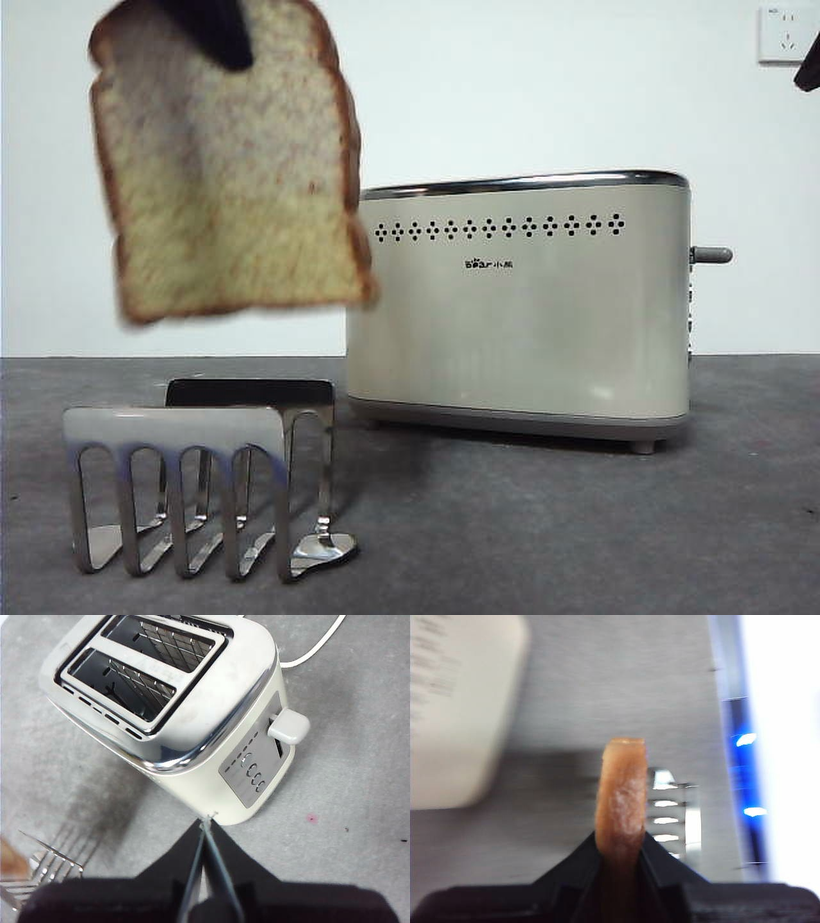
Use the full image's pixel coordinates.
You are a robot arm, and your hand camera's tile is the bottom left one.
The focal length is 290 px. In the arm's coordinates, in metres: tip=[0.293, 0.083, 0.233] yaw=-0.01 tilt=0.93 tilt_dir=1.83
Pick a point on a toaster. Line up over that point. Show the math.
Toaster: pixel (173, 705)
Going straight down, the gripper lands at: (275, 887)
Offset right in the picture: about -0.041 m
Offset up in the picture: about 0.111 m
Picture right, in the arm's axes = (cos(yaw), sin(yaw)) = (cos(-0.01), sin(-0.01)) = (1.000, -0.010)
Picture up, in the arm's axes = (-sin(yaw), cos(yaw)) = (0.010, 1.000)
Move = offset right * picture right + offset up * picture up = -0.041 * (1.000, -0.010) + 0.111 * (0.010, 1.000) = (-0.040, 0.111) m
Goal = tip + move = (0.293, 0.083) + (-0.040, 0.111) = (0.253, 0.194) m
Length of the move = sqrt((-0.040)^2 + 0.111^2) = 0.118 m
Lined up before moving (within 0.02 m)? 0.118 >= 0.02, so no
